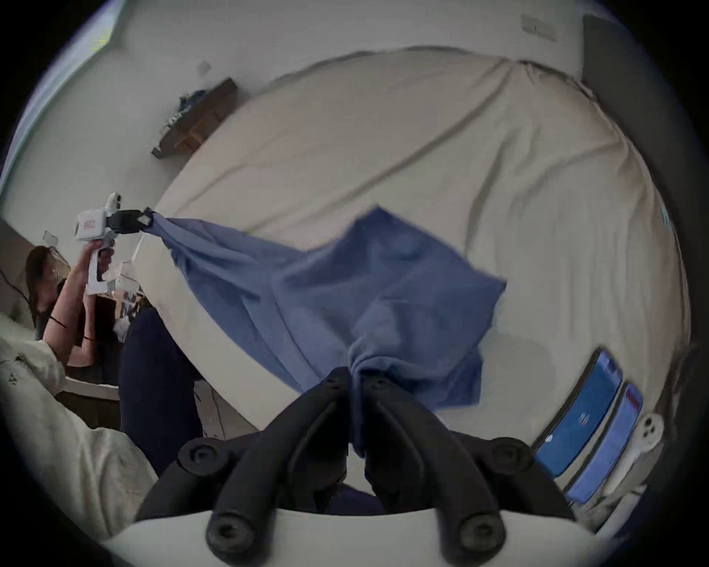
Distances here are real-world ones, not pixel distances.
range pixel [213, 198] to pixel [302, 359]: 49.7 cm
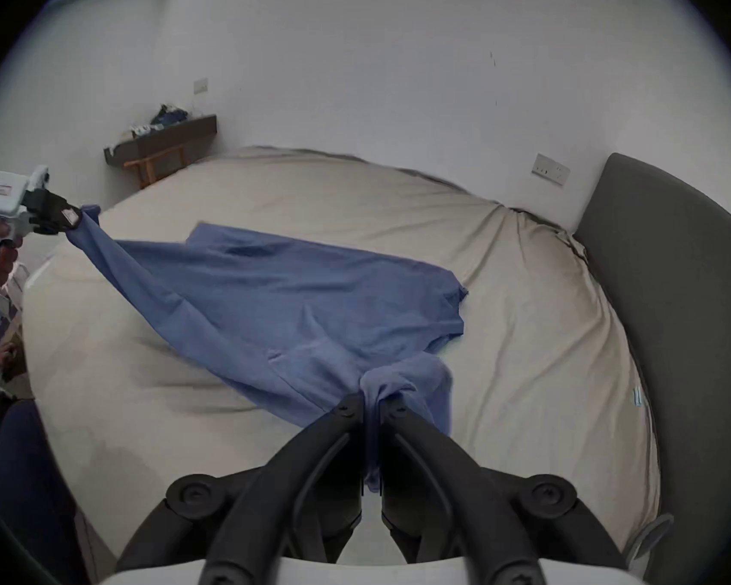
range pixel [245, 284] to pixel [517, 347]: 50.6 cm
